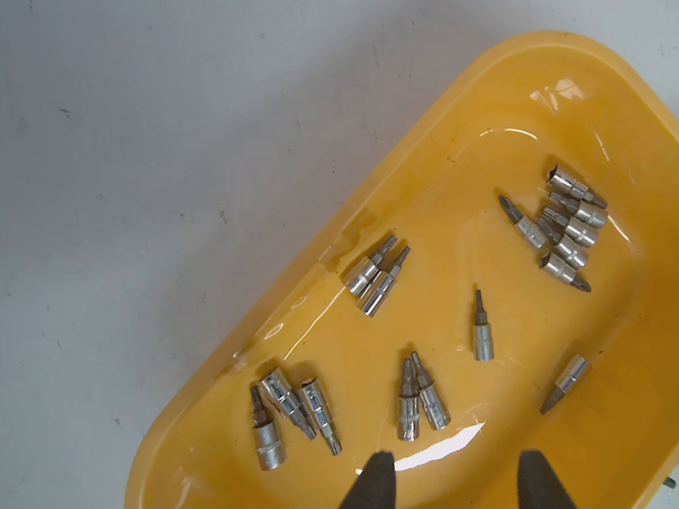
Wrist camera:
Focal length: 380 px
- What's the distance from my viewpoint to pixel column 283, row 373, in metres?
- 0.203 m.
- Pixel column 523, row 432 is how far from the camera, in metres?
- 0.201 m.
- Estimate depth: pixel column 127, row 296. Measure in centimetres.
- 21.4 cm.
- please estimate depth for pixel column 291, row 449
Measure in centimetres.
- 20.5 cm.
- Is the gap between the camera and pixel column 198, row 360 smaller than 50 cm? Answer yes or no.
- Yes.
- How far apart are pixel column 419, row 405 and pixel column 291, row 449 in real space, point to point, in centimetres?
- 6.8 cm.
